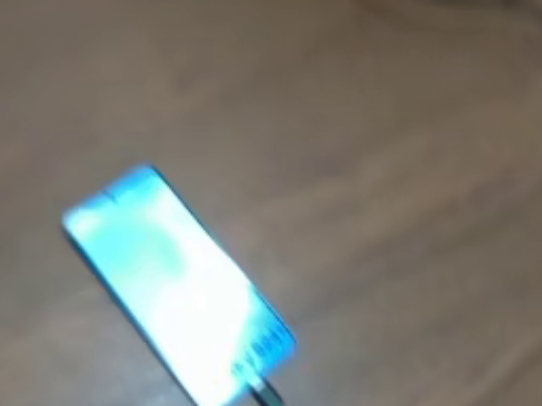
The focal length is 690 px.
what is distance of the phone at (210,326) to the camera
Use inches. Number only. -> 17.2
Okay, and how long is the phone at (210,326) in inches? Number only. -> 6.3
how wide is the phone at (210,326), more than 2 inches? True or false? -> True.
